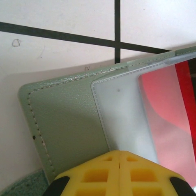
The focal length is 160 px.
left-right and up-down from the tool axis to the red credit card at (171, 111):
Right by 3.3 cm; up by 2.0 cm.
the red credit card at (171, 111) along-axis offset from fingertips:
2.0 cm.
